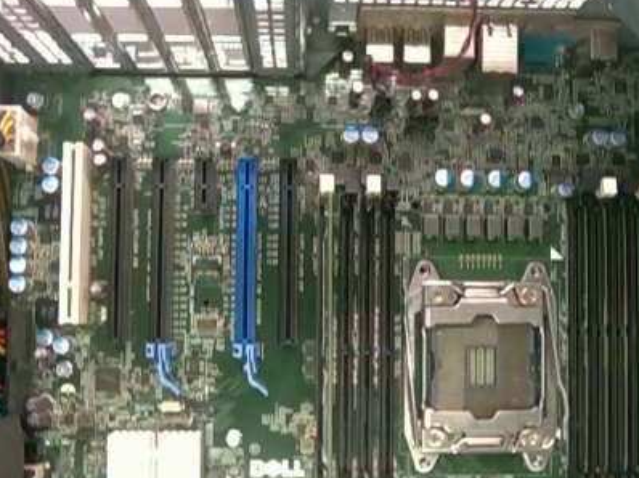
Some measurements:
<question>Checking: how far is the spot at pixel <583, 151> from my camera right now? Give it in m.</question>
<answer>0.325</answer>
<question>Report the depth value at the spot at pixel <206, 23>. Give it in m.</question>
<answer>0.269</answer>
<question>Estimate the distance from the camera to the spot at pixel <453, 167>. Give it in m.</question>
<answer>0.321</answer>
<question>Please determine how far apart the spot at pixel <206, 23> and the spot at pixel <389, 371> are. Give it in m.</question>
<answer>0.178</answer>
